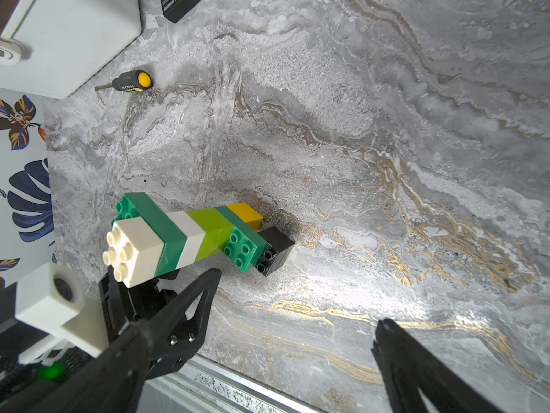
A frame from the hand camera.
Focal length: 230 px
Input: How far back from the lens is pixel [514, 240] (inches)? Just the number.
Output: 6.9
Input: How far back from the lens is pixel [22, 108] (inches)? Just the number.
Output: 22.3
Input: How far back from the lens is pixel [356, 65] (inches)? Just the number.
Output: 8.5
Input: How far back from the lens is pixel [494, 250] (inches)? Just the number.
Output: 7.2
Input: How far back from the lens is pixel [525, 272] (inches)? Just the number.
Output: 6.9
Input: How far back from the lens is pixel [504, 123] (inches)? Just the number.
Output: 6.8
